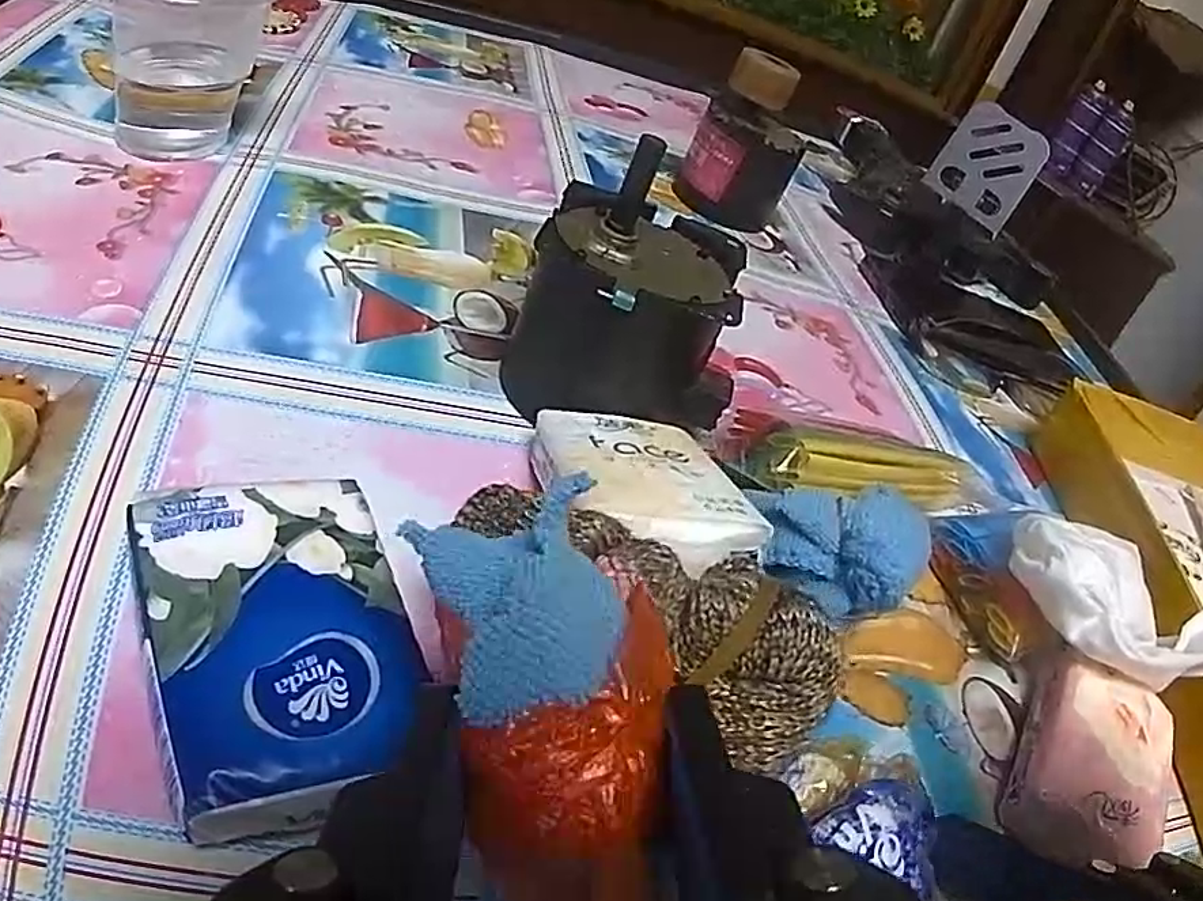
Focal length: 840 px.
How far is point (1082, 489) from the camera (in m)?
0.33
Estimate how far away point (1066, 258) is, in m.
1.37
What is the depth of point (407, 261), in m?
0.30
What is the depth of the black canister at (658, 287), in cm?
24.4
